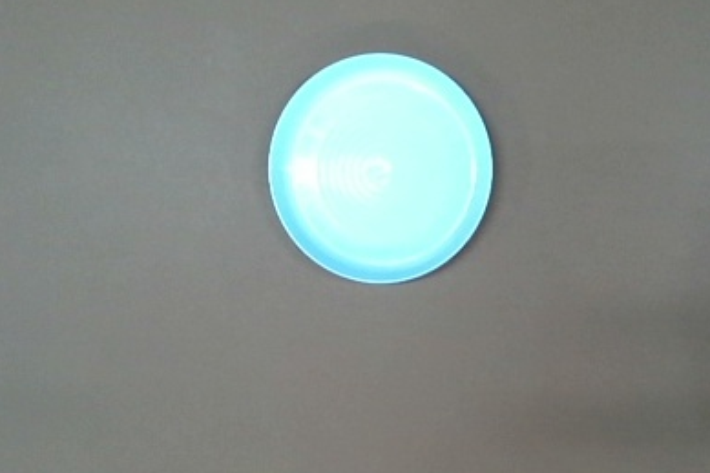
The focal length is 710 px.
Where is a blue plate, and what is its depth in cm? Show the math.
Position in the image: (382, 168)
Edges: (380, 53), (380, 282)
Span in the image = 282 - 53 = 229 px
True span ~ 18.5 cm
Depth = focal length * true span / span in the image = 710 * 18.5 / 229 = 57.4 cm
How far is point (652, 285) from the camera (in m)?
0.601
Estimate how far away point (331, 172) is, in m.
0.591
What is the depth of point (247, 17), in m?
0.582
